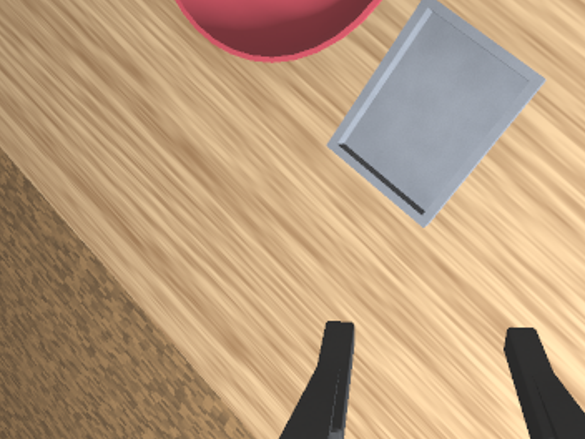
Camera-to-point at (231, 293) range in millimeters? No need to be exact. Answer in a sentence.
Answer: The point at (231, 293) has a depth from the camera of 362 millimeters.
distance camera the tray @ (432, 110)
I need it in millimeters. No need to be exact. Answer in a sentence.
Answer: Seen from the camera, the tray @ (432, 110) lies at a depth of 252 millimeters.
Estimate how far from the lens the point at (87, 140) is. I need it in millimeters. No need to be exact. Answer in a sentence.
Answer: The distance between the lens and the point at (87, 140) is 409 millimeters.
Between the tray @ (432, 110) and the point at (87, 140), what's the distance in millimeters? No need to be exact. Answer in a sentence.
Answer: The distance of the tray @ (432, 110) from the point at (87, 140) is about 291 millimeters.
